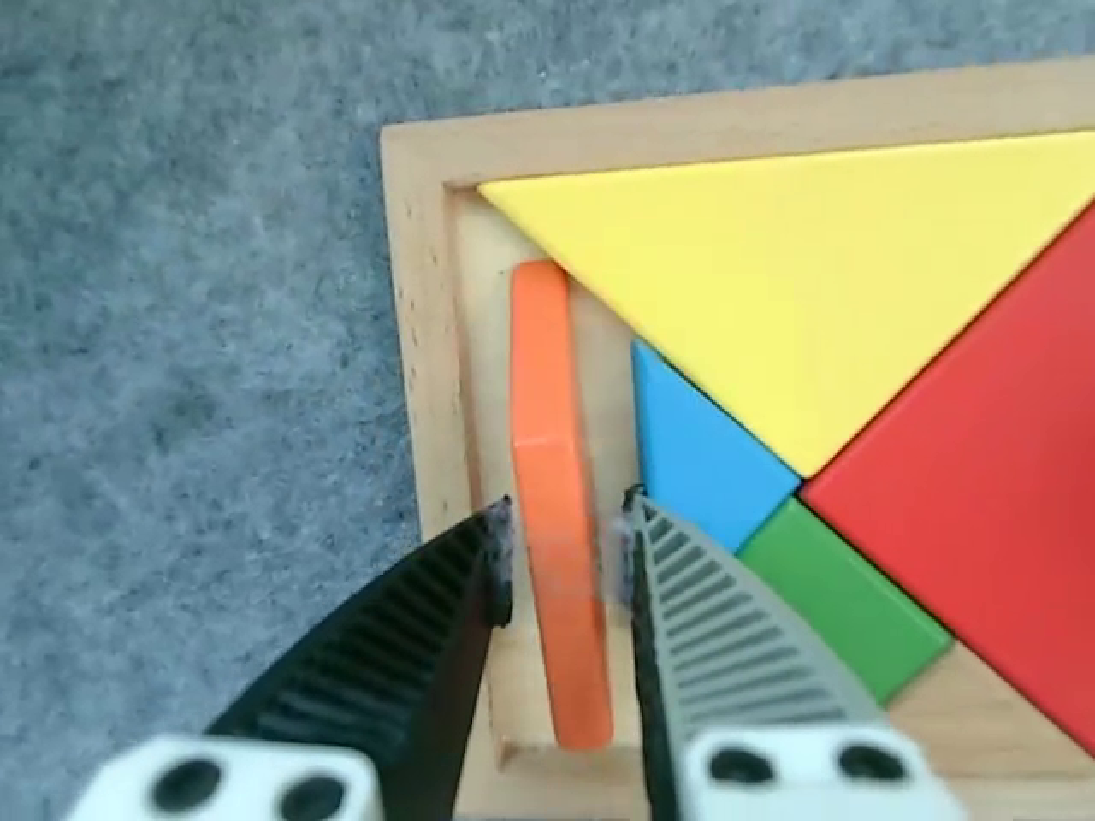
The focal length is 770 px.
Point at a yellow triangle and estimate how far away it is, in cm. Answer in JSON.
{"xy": [799, 283], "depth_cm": 11.7}
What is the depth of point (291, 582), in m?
0.15
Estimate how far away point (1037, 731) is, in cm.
12.7
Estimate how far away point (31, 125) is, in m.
0.13
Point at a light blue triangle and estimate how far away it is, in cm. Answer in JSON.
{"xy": [709, 471], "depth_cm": 12.4}
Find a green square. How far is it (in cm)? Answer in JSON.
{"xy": [861, 614], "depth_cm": 12.5}
